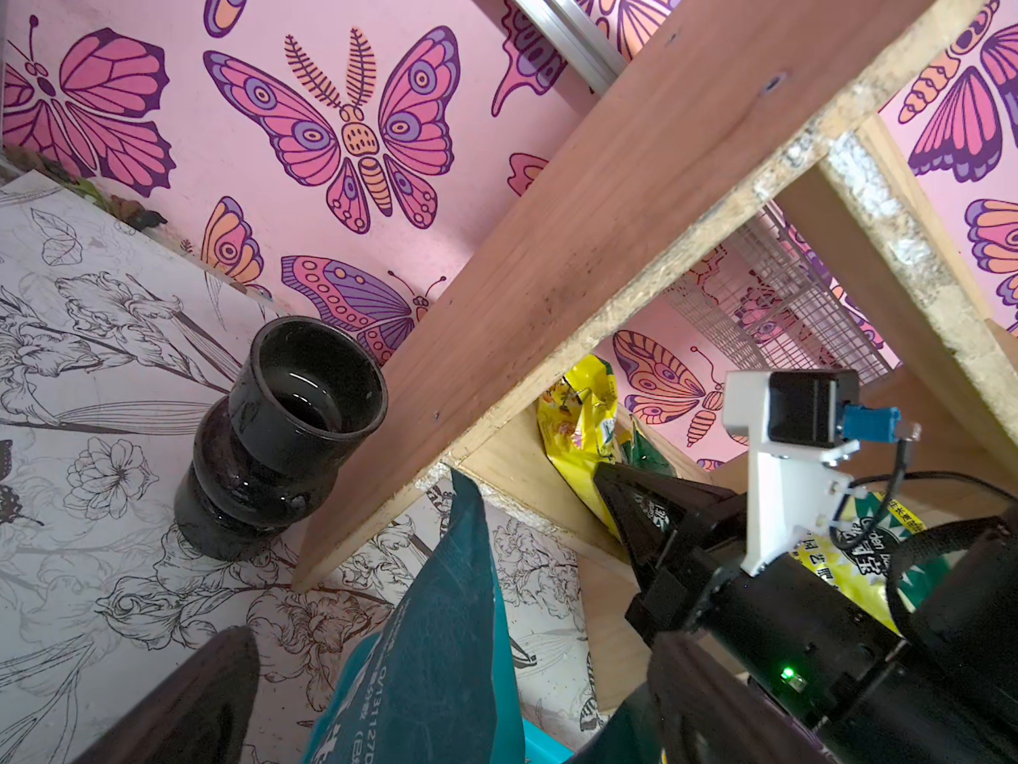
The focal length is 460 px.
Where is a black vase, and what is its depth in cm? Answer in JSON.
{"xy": [280, 433], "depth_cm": 25.9}
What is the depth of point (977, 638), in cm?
15.2
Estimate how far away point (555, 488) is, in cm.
31.2
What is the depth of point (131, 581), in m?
0.318
